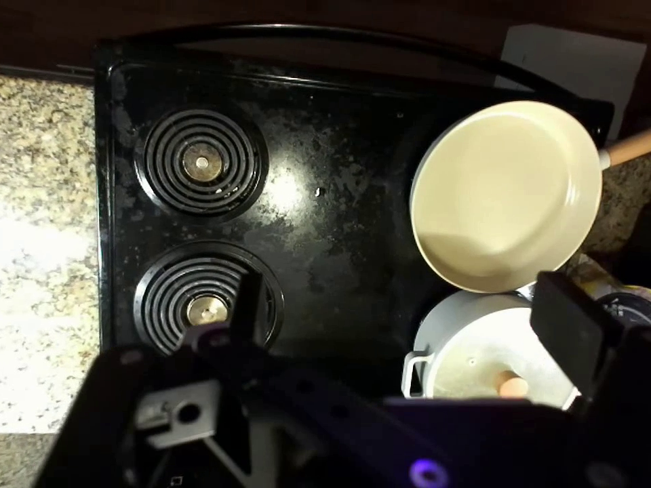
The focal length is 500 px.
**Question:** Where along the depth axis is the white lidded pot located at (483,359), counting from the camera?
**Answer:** Around 74.9 cm.

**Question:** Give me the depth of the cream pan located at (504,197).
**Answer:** Around 77.5 cm.

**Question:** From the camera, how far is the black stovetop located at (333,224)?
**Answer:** Around 76.4 cm.

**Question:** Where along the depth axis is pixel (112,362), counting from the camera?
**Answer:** Around 10.3 cm.

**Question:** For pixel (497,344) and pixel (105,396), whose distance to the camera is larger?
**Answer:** Pixel (497,344).

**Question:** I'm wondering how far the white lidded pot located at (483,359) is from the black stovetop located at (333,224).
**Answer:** Around 30.2 cm.

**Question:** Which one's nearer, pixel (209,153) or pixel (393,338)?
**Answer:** Pixel (209,153).

